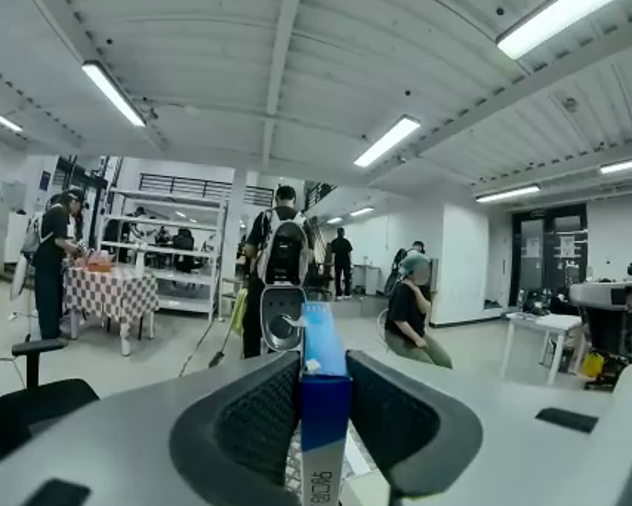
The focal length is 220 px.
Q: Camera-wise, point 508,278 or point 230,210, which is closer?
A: point 230,210
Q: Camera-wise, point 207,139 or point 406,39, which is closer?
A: point 406,39
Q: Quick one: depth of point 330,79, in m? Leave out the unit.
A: 1.84
